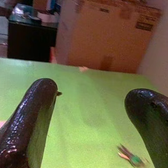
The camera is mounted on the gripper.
<question>If you measured straight from the keys at column 129, row 157 to the spot at pixel column 46, row 113 with a ruler, what would you get? Round it.</question>
<answer>0.30 m</answer>
<question>From the camera, how far is the spot at pixel column 115, row 136? Round it.</question>
<answer>0.38 m</answer>
<question>Estimate how far from the lens the spot at pixel column 47, row 5 is. Round it.</question>
<answer>1.21 m</answer>
<question>What's the z-distance of the keys at column 129, row 157 from the camera? Round it.</question>
<answer>0.34 m</answer>
<question>how far the spot at pixel column 21, row 23 from the spot at pixel column 7, row 100
Round it.</question>
<answer>0.64 m</answer>
<question>At what distance from the camera does the spot at pixel column 115, row 56 appear? Round it.</question>
<answer>0.71 m</answer>
<question>Tell me if the spot at pixel column 21, row 23 is nearer to the camera than 1.7 m. (yes/no)</question>
<answer>yes</answer>
<question>How much distance separates the camera from the spot at pixel column 93, row 24? Round it.</question>
<answer>0.62 m</answer>
